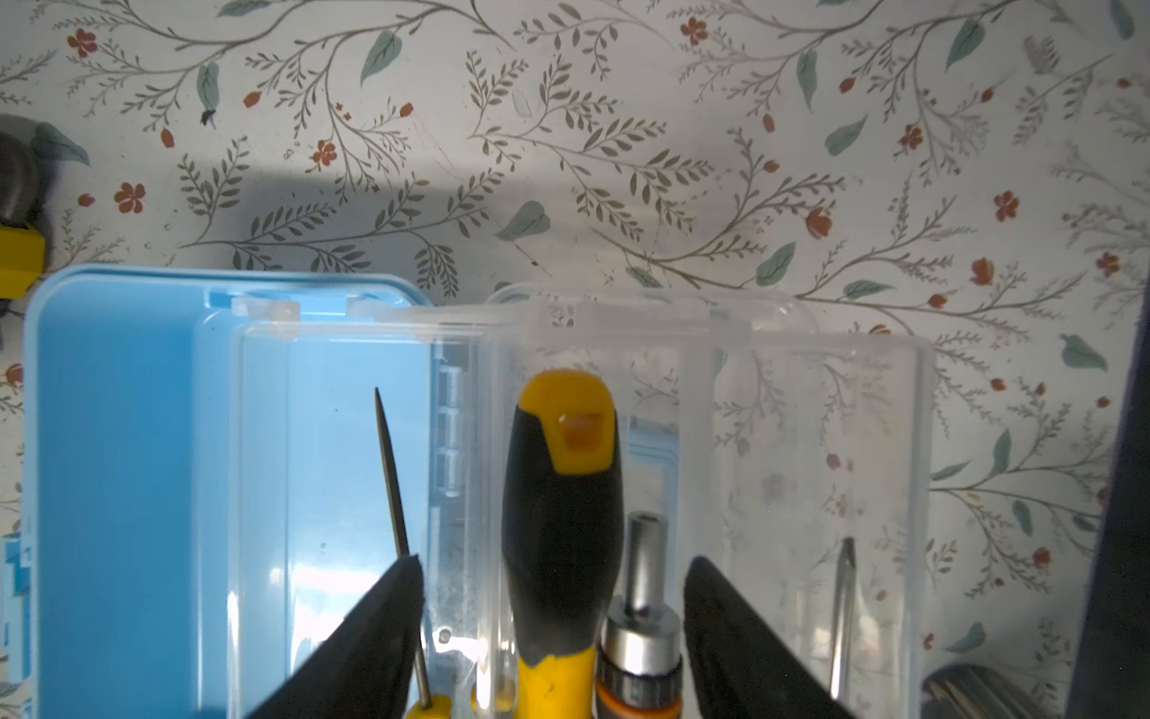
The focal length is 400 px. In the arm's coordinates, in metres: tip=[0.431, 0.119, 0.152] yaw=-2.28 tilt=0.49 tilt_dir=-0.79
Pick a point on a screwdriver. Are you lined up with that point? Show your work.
Screwdriver: at (565, 477)
Where the gripper would land: (549, 574)
Error right in the image ≈ 0.004 m
Error up in the image ≈ 0.022 m
Image right, in the arm's axes = (cos(yaw), sin(yaw)) = (cos(-2.28), sin(-2.28)) = (-0.651, -0.759)
Image up, in the arm's axes = (-sin(yaw), cos(yaw)) = (0.759, -0.651)
Move = error right × image right + error up × image up = 0.004 × (-0.651, -0.759) + 0.022 × (0.759, -0.651) = (0.014, -0.017) m
New position = tip + move = (0.431, 0.119) + (0.014, -0.017) = (0.445, 0.102) m
Length of the move = √(0.014² + (-0.017)²) = 0.022 m
Lined up (within 0.02 m)? 0.022 ≥ 0.02, so no
